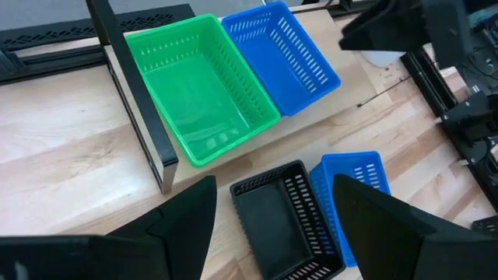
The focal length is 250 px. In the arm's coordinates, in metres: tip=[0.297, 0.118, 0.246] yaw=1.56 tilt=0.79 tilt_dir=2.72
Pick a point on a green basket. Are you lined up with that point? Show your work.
Green basket: at (198, 81)
Going straight down, the gripper lands at: (186, 220)
Offset right in the image ~ -0.010 m (as if seen from straight overhead; perspective puts the point's pixel right of the landing spot)
Offset up in the image ~ 0.171 m
Image right, in the arm's axes = (cos(yaw), sin(yaw)) = (cos(1.56), sin(1.56)) = (0.011, 1.000)
Image up, in the arm's axes = (-sin(yaw), cos(yaw)) = (-1.000, 0.011)
Move = offset right * image right + offset up * image up = -0.010 * (0.011, 1.000) + 0.171 * (-1.000, 0.011) = (-0.171, -0.008) m
Goal = tip + move = (0.297, 0.118) + (-0.171, -0.008) = (0.126, 0.110) m
Length of the move = sqrt((-0.171)**2 + (-0.008)**2) = 0.171 m
Lined up (within 0.02 m)? 0.171 >= 0.02, so no
